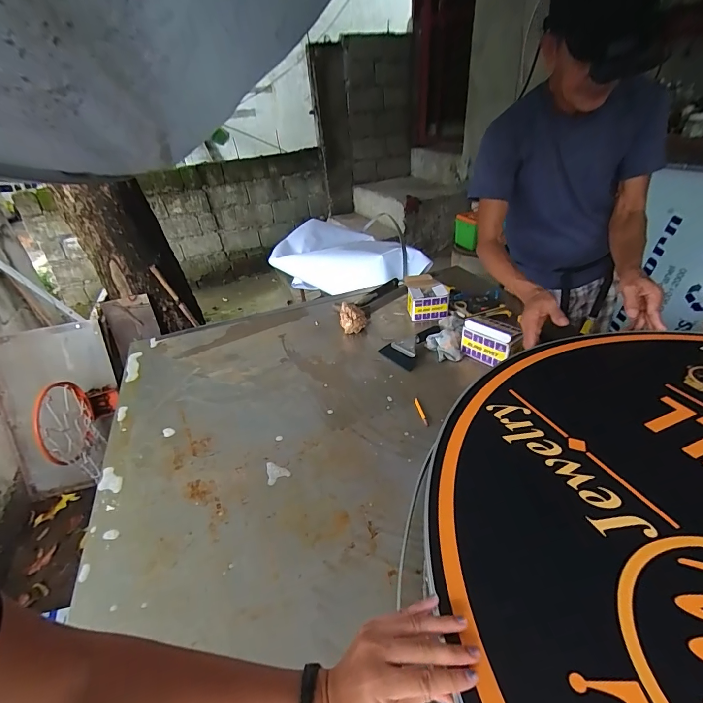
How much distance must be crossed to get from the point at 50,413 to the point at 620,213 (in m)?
1.91

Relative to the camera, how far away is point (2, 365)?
1638mm

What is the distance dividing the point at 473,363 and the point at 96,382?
166.6 cm

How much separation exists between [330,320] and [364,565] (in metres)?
0.79

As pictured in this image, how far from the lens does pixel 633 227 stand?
910 millimetres

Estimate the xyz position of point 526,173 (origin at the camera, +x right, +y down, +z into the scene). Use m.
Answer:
(0.468, -0.477, 0.989)

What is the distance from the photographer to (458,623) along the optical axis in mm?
341

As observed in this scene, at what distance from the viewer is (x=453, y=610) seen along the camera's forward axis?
1.173ft

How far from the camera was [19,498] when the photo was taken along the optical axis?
1.63m

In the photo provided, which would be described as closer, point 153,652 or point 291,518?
point 153,652

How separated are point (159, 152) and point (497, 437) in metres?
1.23

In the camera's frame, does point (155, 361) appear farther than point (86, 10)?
Yes

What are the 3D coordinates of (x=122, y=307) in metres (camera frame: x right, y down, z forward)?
(-1.111, -0.212, 1.796)

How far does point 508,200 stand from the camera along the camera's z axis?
39.71 inches

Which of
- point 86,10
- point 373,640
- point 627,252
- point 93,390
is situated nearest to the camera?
point 373,640

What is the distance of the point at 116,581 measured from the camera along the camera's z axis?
22.09 inches

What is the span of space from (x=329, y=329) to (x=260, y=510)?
25.21 inches

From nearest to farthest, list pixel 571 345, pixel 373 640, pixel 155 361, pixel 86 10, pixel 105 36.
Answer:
pixel 373 640 → pixel 86 10 → pixel 105 36 → pixel 571 345 → pixel 155 361

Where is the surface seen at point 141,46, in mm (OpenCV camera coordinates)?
(-308, -448, 542)

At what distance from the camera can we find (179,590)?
1.785ft

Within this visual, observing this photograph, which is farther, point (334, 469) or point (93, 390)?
point (93, 390)

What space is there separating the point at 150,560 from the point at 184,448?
0.23 meters

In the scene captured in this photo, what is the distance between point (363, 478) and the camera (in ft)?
2.26
